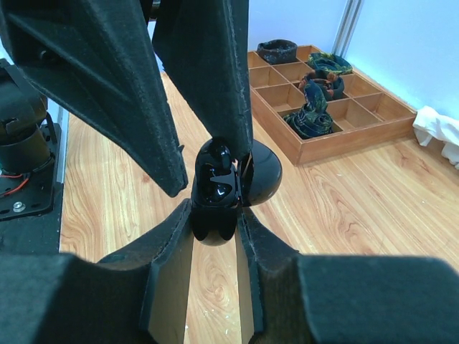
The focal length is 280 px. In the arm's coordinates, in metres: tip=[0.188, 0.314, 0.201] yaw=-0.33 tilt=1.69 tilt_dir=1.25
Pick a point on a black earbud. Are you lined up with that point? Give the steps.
Black earbud: at (225, 188)
Spot straight below the gripper: (215, 206)
Error right in the image ~ 0.004 m
Error up in the image ~ -0.015 m (measured parallel to the ground, though from here the point appears above the landing spot)
Image right, in the arm's axes = (cos(yaw), sin(yaw)) = (cos(-0.33), sin(-0.33)) = (0.946, -0.324)
Image up, in the arm's axes = (-sin(yaw), cos(yaw)) = (0.324, 0.946)
Move = error right * image right + error up * image up = 0.004 * (0.946, -0.324) + (-0.015) * (0.324, 0.946) = (-0.001, -0.015) m
Target = tip + move = (0.188, 0.314) + (-0.001, -0.015) = (0.187, 0.299) m
Distance to move = sqrt((-0.001)**2 + (-0.015)**2) = 0.015 m
Lined up (within 0.02 m)? 0.015 < 0.02, so yes
